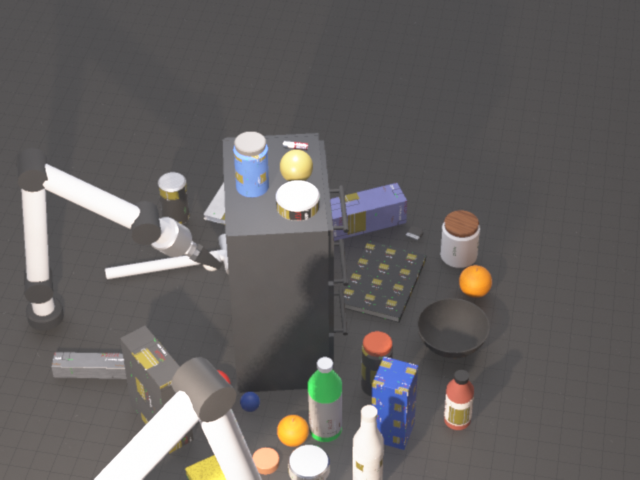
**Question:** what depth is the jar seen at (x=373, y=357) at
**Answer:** 3.00 m.

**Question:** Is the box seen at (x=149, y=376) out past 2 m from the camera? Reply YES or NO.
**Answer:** YES

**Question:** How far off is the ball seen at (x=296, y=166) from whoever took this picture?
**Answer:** I'd estimate 2.83 m.

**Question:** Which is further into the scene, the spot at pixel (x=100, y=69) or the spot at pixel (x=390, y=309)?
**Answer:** The spot at pixel (x=100, y=69) is further.

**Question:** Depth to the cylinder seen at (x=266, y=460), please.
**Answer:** Approximately 2.96 m.

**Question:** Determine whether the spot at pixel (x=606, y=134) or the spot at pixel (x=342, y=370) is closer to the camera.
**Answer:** It looks like the spot at pixel (x=342, y=370) is nearer.

